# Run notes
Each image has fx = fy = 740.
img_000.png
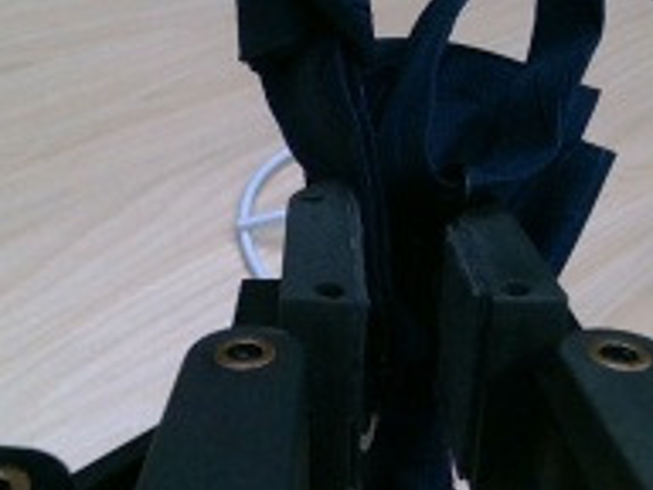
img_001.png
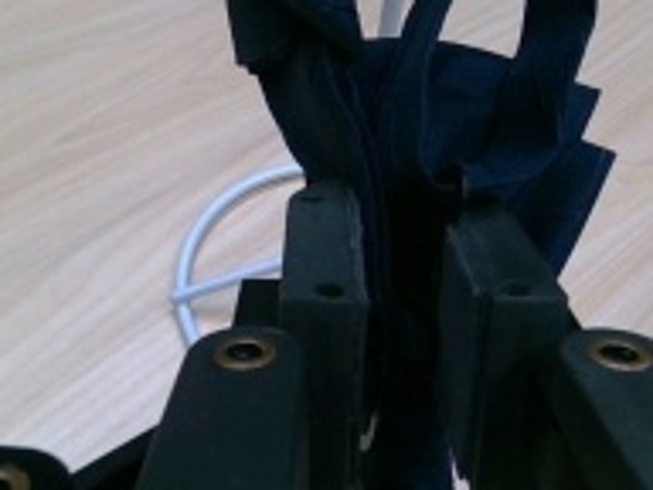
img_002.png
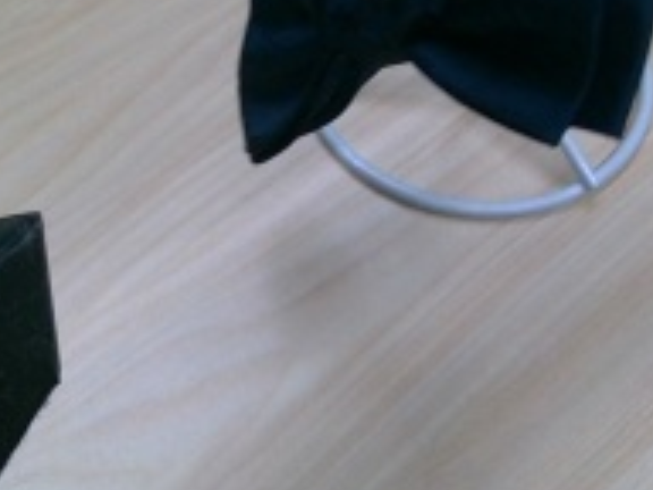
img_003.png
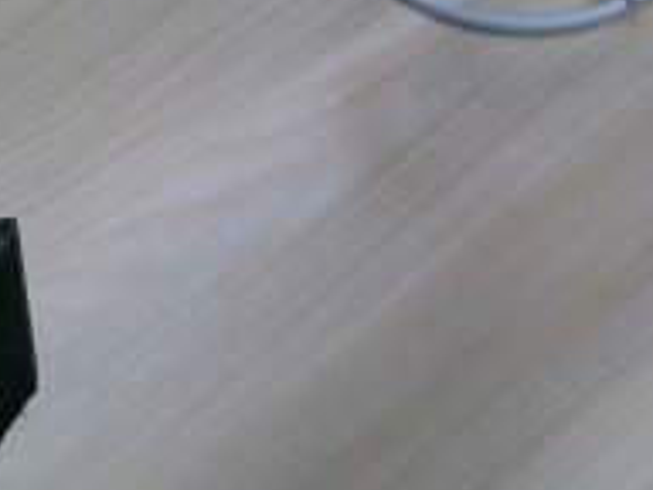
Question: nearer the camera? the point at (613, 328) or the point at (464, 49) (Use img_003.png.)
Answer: The point at (613, 328)

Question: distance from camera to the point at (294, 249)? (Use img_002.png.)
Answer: Roughly 259 mm

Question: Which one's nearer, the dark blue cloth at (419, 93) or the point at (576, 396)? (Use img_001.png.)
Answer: The point at (576, 396)

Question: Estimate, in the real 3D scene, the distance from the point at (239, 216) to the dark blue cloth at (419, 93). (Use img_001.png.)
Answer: Roughly 222 mm

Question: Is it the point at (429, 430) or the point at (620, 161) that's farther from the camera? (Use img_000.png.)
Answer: The point at (620, 161)

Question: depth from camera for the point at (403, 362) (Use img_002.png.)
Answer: Roughly 239 mm

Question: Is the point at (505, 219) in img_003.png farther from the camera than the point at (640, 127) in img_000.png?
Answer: No

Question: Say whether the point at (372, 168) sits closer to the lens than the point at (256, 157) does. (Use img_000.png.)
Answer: Yes

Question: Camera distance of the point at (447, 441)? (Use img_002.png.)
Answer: Roughly 227 mm

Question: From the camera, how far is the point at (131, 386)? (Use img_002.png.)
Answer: Roughly 238 mm

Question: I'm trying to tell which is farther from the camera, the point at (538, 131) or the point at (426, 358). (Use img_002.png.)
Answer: The point at (426, 358)

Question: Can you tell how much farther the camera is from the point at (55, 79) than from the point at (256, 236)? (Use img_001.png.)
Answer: Roughly 51 mm

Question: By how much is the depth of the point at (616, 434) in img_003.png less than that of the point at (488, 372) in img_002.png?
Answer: 33 mm

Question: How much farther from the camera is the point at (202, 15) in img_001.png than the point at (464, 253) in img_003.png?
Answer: 195 mm

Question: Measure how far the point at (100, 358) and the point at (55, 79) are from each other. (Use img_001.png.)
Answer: Roughly 166 mm

